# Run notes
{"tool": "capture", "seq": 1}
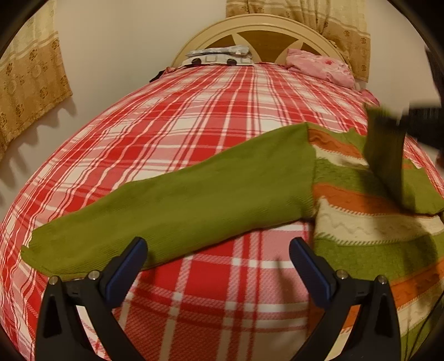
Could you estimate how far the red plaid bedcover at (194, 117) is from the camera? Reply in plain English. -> Looks like 32.9 centimeters.
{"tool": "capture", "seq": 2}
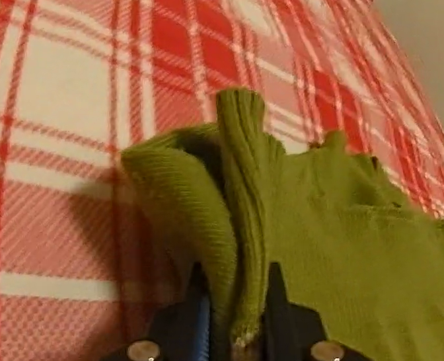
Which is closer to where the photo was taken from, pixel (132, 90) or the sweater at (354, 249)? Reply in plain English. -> It's pixel (132, 90).
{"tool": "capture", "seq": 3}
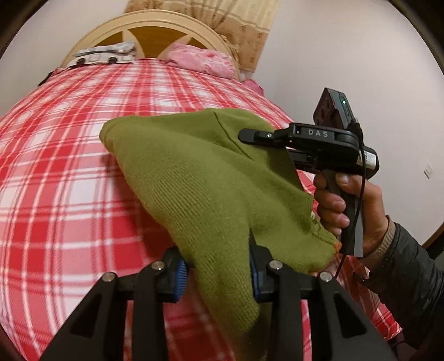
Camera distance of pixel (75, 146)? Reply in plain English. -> 22.3 centimeters or so.
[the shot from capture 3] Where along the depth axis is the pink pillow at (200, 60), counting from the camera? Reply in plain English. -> The pink pillow at (200, 60) sits about 103.0 centimeters away.
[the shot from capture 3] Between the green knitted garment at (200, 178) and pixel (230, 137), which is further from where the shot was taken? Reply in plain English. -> It's pixel (230, 137).
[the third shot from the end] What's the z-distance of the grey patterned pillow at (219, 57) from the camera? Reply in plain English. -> I'd say 103.0 centimeters.
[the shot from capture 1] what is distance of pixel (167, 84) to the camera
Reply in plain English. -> It's roughly 62.1 centimeters from the lens.
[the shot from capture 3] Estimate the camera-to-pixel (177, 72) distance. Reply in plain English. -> Its depth is about 83.5 centimeters.
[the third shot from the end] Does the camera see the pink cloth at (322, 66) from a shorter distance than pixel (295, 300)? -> no
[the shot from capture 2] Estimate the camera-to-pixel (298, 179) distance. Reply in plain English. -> 22.2 centimeters or so.
